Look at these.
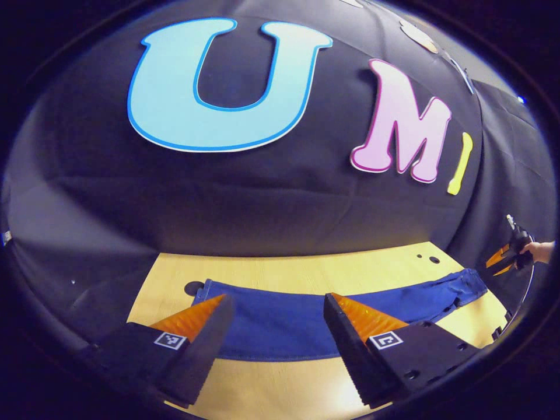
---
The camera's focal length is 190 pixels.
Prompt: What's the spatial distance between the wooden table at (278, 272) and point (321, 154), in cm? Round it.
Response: 35 centimeters

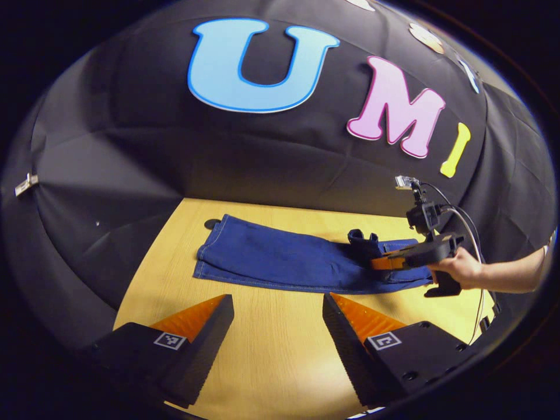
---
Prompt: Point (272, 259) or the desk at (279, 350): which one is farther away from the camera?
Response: point (272, 259)

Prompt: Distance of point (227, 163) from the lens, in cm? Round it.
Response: 48 centimeters

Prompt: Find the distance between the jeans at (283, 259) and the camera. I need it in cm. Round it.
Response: 44 centimeters

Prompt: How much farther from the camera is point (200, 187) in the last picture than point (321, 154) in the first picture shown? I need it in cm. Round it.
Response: 22 centimeters

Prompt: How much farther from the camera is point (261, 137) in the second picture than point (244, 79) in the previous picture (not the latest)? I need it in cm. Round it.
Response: 21 centimeters

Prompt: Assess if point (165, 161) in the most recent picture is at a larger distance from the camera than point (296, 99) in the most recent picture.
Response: yes

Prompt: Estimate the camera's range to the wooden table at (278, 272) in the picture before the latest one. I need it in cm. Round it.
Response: 47 centimeters

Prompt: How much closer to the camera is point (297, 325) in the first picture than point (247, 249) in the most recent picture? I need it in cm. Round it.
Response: 13 centimeters

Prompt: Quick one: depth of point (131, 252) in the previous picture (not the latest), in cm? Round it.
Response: 38 centimeters

